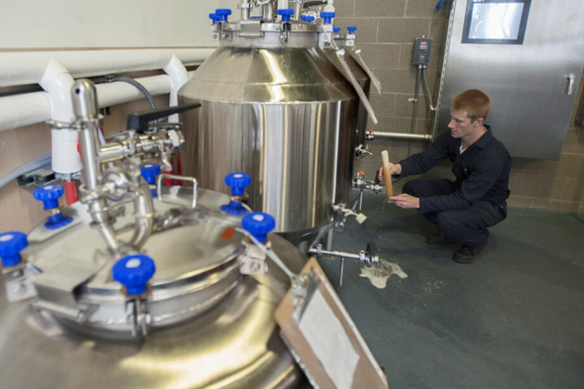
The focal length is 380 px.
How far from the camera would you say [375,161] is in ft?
10.5

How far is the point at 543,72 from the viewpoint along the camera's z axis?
2.48m

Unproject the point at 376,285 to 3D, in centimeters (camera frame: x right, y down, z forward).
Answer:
(41, 45, 197)

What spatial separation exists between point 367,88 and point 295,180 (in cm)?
115

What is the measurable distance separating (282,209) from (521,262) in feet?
5.70

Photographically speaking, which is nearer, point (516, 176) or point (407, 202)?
point (407, 202)

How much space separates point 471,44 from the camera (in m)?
2.50

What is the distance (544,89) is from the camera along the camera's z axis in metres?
2.51

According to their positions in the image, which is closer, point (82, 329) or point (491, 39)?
point (82, 329)

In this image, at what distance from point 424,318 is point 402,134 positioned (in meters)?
1.63

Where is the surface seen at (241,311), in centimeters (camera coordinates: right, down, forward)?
(-8, 19, 61)

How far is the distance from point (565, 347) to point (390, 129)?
6.03 feet

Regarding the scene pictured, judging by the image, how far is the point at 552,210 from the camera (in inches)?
119

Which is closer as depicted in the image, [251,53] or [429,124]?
[251,53]

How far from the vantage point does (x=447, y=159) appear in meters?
3.00

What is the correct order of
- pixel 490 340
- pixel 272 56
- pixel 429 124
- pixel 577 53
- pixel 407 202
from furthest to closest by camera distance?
pixel 429 124 > pixel 577 53 > pixel 407 202 > pixel 490 340 > pixel 272 56

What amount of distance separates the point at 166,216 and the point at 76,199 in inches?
19.1

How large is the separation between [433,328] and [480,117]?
3.54 ft

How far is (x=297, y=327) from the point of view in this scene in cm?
56

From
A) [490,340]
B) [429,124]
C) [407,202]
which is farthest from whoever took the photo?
[429,124]

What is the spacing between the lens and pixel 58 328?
1.73 feet

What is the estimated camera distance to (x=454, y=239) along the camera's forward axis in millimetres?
2397

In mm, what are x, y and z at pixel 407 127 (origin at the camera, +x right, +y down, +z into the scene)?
(885, -528, 3022)
